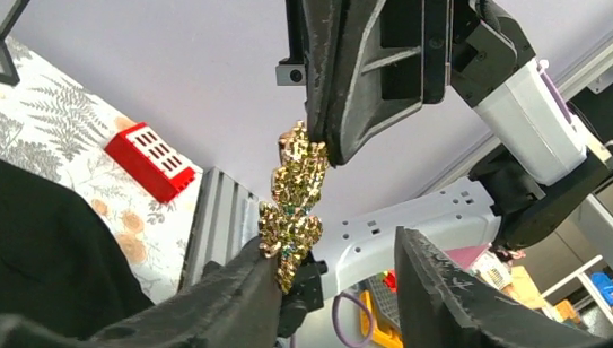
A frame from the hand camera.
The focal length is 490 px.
Which is closer to where the photo was taken from, the gold brooch located at (294, 206) or the spot at (18, 313)?
Answer: The gold brooch located at (294, 206).
Depth-wise, which is further back, the spot at (546, 19) or the spot at (82, 165)?
Answer: The spot at (546, 19).
What's the distance to the spot at (347, 83) from the camera position (centimeters)?
Answer: 14.9 cm.
Compared with the spot at (598, 306), is the spot at (448, 318) farther from the camera?
Answer: No.
